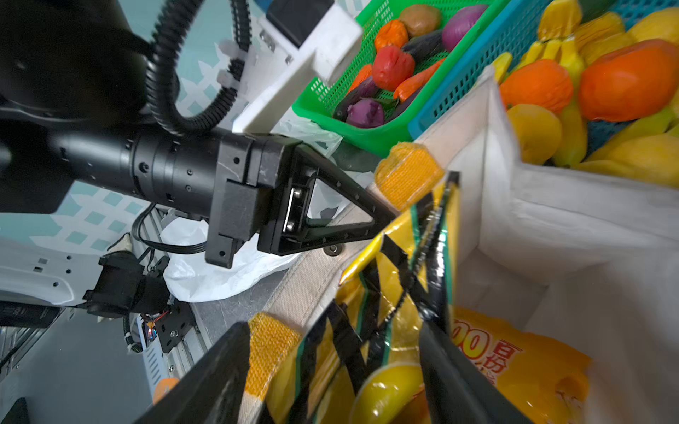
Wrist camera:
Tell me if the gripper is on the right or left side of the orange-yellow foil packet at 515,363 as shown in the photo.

Left

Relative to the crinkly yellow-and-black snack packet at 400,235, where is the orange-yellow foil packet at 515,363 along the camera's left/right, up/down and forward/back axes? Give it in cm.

10 cm to the right / 9 cm down / 7 cm forward

